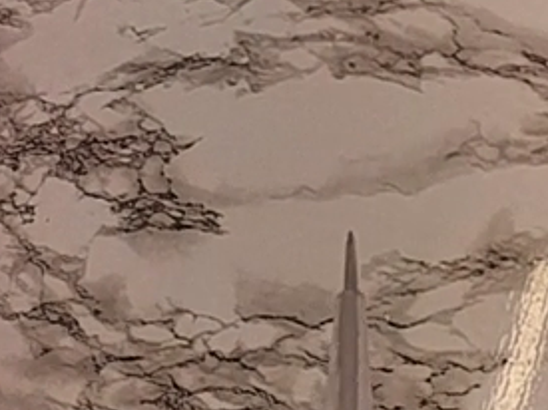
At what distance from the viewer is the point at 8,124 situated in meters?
0.422

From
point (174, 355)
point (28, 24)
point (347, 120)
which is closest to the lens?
point (174, 355)

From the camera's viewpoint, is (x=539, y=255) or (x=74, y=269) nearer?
(x=539, y=255)

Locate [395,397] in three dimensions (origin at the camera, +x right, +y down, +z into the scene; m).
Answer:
(0.050, 0.081, 0.278)

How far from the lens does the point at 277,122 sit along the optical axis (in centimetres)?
35.4

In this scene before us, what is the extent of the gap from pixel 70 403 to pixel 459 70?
0.257m

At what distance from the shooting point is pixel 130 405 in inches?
12.39

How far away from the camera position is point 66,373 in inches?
13.12

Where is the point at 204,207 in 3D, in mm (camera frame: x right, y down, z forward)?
(-35, 2, 347)

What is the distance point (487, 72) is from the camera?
1.076ft

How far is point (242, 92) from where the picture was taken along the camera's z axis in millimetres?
370

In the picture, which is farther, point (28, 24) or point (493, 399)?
point (28, 24)

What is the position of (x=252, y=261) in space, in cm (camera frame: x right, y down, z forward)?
(-1.0, 2.7, 32.6)

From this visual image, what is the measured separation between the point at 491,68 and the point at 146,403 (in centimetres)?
23.5

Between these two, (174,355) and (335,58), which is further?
(335,58)

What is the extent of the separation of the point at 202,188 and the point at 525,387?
0.610 feet

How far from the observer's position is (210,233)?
1.116 feet

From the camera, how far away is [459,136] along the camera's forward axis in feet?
1.043

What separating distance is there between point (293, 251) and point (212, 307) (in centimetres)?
4.7

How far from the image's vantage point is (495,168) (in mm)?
306

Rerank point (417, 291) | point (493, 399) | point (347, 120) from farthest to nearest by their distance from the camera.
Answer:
point (347, 120) > point (417, 291) > point (493, 399)

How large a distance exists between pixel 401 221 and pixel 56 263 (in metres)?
0.186

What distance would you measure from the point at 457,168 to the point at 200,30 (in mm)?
180
